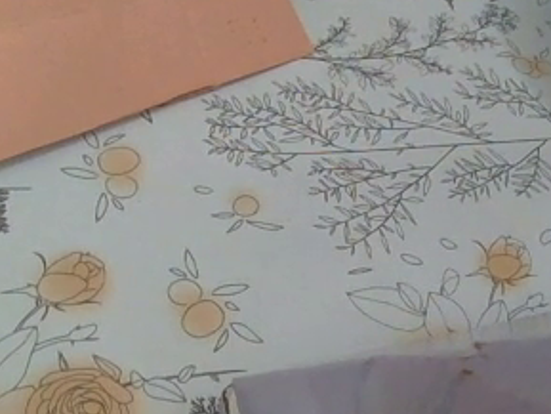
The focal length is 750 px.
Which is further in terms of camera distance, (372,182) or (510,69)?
(510,69)

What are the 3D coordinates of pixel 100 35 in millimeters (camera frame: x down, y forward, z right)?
(-56, 255, -57)

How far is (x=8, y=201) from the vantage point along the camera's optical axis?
23.4 centimetres

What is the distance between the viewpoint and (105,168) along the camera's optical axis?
0.246m

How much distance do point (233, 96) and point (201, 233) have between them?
2.30 inches

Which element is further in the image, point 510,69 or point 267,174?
point 510,69

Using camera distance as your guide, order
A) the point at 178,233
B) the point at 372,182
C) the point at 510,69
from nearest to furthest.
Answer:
the point at 178,233, the point at 372,182, the point at 510,69

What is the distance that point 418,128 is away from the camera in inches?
10.90

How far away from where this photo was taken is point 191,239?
236 millimetres

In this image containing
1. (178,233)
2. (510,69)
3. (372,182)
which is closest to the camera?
(178,233)

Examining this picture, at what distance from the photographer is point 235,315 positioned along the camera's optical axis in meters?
0.224

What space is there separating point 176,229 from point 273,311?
0.040m

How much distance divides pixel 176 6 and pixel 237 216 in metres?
0.080

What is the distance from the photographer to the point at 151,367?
21.2 cm

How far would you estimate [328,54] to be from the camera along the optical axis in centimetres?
29.0

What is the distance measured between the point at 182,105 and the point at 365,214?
7.4 cm

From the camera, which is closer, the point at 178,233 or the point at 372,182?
the point at 178,233

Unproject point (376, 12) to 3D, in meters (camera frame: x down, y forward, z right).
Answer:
(-0.081, 0.308, 0.042)

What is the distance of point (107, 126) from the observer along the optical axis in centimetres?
25.5

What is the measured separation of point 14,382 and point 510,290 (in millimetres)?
154

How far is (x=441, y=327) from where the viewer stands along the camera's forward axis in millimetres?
232

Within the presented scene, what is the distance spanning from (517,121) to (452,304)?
3.59 inches

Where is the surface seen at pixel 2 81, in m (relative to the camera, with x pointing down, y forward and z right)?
(-0.038, 0.240, -0.082)
